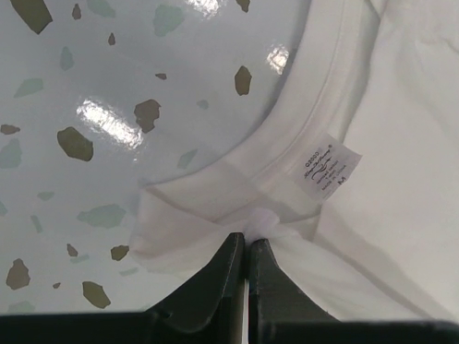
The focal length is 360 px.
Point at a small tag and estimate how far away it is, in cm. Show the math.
Location: (330, 167)
Endpoints: (307, 191), (345, 146)
Span in the image = √((345 - 307)² + (191 - 146)²) = 59 px
True span ≈ 3.2 cm
Depth = focal length × true span / span in the image = 360 × 3.2 / 59 = 19.5 cm
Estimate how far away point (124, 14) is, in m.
0.161
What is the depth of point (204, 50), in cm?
17.1
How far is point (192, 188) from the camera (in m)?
0.195
